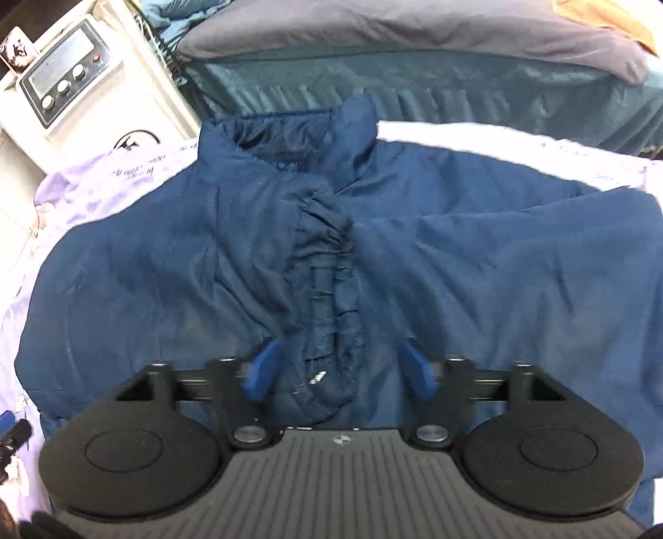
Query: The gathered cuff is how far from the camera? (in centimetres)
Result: 15.3cm
